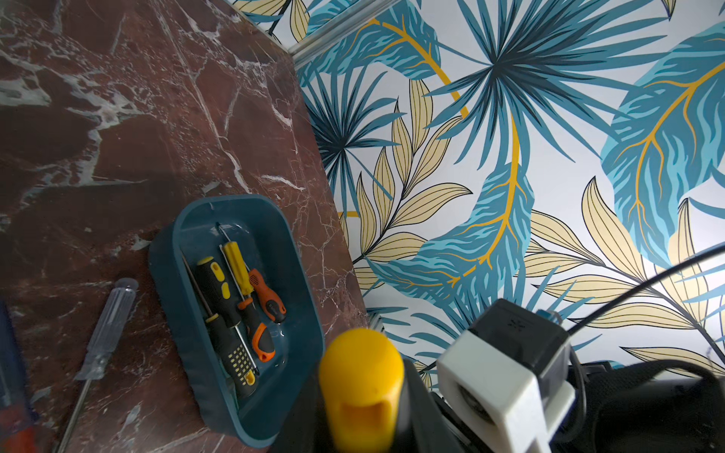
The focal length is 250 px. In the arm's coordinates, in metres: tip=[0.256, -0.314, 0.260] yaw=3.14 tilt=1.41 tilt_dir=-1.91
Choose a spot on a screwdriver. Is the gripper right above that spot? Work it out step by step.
Screwdriver: pixel (273, 307)
Going straight down, the gripper lands at: (43, 414)
Gap right in the image ≈ 0.156 m
Gap up in the image ≈ 0.131 m
Image right, in the arm's axes = (cos(yaw), sin(yaw)) = (cos(3.14), sin(3.14)) = (-1.000, 0.002)
Image up, in the arm's axes = (-sin(yaw), cos(yaw)) = (-0.002, -1.000)
Move = gap right * image right + gap up * image up = 0.156 * (-1.000, 0.002) + 0.131 * (-0.002, -1.000) = (-0.156, -0.131) m
New position = tip + move = (0.256, -0.314) + (-0.156, -0.131) = (0.100, -0.445) m
Length of the move = sqrt((-0.156)^2 + (-0.131)^2) = 0.204 m
Lined up (within 0.02 m)? 0.204 >= 0.02, so no
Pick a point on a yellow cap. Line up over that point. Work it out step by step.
Yellow cap: pixel (361, 364)
Going straight down, the gripper lands at: (43, 414)
Gap right in the image ≈ -0.030 m (as if seen from straight overhead; perspective puts the point's pixel right of the landing spot)
Gap up in the image ≈ -0.007 m (as if seen from straight overhead; perspective puts the point's pixel above the landing spot)
Image right, in the arm's axes = (cos(yaw), sin(yaw)) = (cos(3.14), sin(3.14)) = (-1.000, 0.002)
Image up, in the arm's axes = (-sin(yaw), cos(yaw)) = (-0.002, -1.000)
Move = gap right * image right + gap up * image up = -0.030 * (-1.000, 0.002) + (-0.007) * (-0.002, -1.000) = (0.030, 0.007) m
New position = tip + move = (0.256, -0.314) + (0.030, 0.007) = (0.286, -0.307) m
Length of the move = sqrt(0.030^2 + 0.007^2) = 0.031 m
Lined up to begin with (within 0.02 m)? 0.031 >= 0.02, so no
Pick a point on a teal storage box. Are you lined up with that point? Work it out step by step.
Teal storage box: pixel (250, 419)
Going straight down, the gripper lands at: (43, 414)
Gap right in the image ≈ 0.167 m
Gap up in the image ≈ 0.012 m
Image right, in the arm's axes = (cos(yaw), sin(yaw)) = (cos(3.14), sin(3.14)) = (-1.000, 0.002)
Image up, in the arm's axes = (-sin(yaw), cos(yaw)) = (-0.002, -1.000)
Move = gap right * image right + gap up * image up = 0.167 * (-1.000, 0.002) + 0.012 * (-0.002, -1.000) = (-0.167, -0.012) m
New position = tip + move = (0.256, -0.314) + (-0.167, -0.012) = (0.089, -0.326) m
Length of the move = sqrt((-0.167)^2 + (-0.012)^2) = 0.167 m
Lined up (within 0.02 m)? 0.167 >= 0.02, so no
